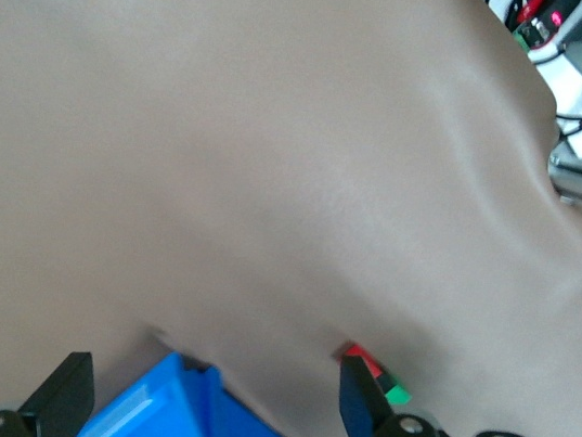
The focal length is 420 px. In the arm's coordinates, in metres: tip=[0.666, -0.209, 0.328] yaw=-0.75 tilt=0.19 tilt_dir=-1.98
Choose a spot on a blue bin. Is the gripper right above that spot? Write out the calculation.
Blue bin: at (193, 412)
Where the gripper would land: (215, 203)
Error right in the image: about -0.031 m
Error up in the image: about -0.200 m
Image right, in the arm's axes = (cos(yaw), sin(yaw)) = (cos(-0.75), sin(-0.75)) = (0.732, -0.682)
Image up, in the arm's axes = (-sin(yaw), cos(yaw)) = (0.682, 0.732)
Move = error right * image right + error up * image up = -0.031 * (0.732, -0.682) + (-0.200) * (0.682, 0.732) = (-0.159, -0.125) m
Goal = tip + move = (0.666, -0.209) + (-0.159, -0.125) = (0.507, -0.334) m
Distance to move = sqrt((-0.159)^2 + (-0.125)^2) = 0.202 m
Lined up (within 0.02 m)? 0.202 >= 0.02, so no
